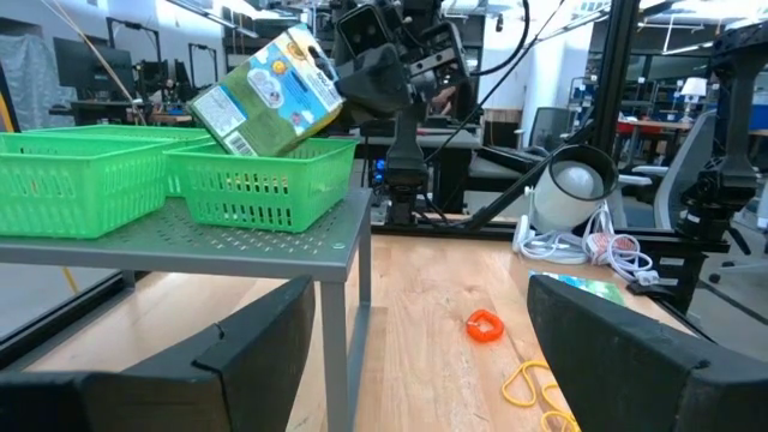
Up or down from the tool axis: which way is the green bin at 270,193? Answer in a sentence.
In the end effector's frame, the vertical direction toward the green bin at 270,193 is down.
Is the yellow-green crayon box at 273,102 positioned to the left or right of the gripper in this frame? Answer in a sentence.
Relative to my fingers, the yellow-green crayon box at 273,102 is on my left.
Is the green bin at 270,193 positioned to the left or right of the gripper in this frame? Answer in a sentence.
Relative to my fingers, the green bin at 270,193 is on my left.
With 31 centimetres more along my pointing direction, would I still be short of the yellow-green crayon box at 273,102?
No.
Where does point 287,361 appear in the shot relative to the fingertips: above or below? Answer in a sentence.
In the shot, point 287,361 is below the fingertips.
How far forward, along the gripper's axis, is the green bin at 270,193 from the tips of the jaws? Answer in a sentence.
The forward offset of the green bin at 270,193 from the gripper's fingertips along the gripper's axis is 17.9 centimetres.
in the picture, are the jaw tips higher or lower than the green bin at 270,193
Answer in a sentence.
The jaw tips are lower in the picture.
